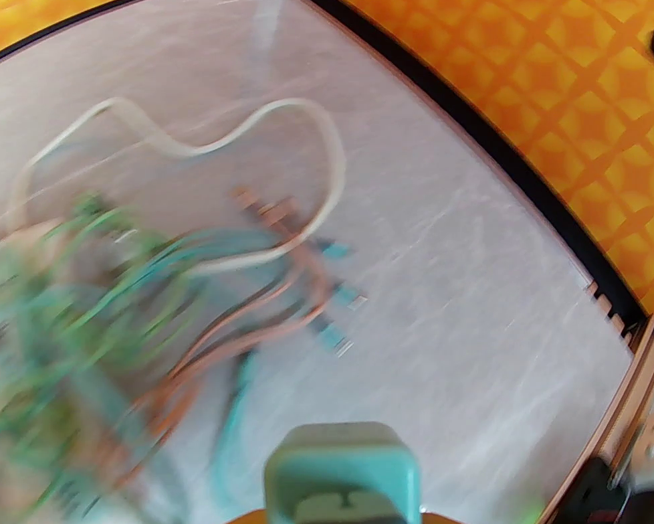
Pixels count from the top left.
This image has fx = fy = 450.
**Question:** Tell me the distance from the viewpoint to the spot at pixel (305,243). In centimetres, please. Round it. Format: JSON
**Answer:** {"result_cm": 35}

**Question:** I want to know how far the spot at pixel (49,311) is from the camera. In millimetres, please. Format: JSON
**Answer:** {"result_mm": 269}

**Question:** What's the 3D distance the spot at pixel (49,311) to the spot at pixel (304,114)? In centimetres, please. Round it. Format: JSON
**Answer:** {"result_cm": 28}

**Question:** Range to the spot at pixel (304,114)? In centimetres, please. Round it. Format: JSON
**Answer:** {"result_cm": 41}

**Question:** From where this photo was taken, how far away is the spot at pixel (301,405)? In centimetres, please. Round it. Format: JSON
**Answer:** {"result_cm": 29}

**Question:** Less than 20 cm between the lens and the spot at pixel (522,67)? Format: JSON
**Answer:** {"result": false}

